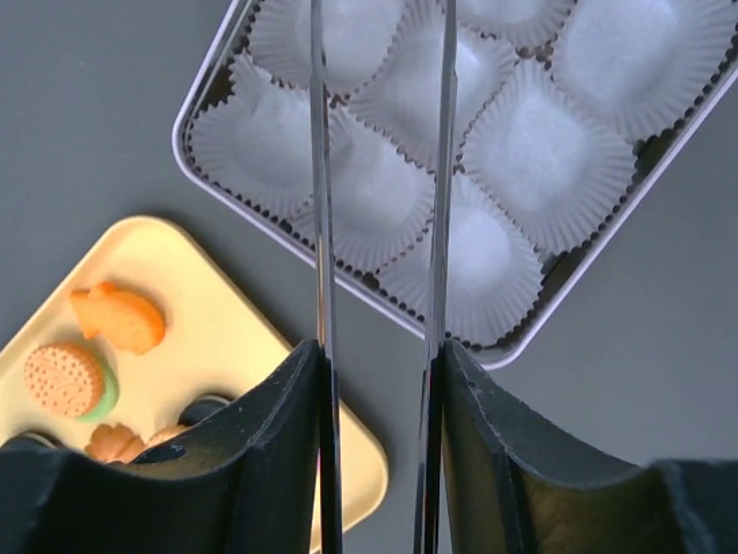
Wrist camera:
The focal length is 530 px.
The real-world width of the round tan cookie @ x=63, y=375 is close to 4.9 centimetres.
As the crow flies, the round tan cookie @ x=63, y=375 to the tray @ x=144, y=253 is 9.0 centimetres.
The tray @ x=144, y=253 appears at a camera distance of 30.3 centimetres.
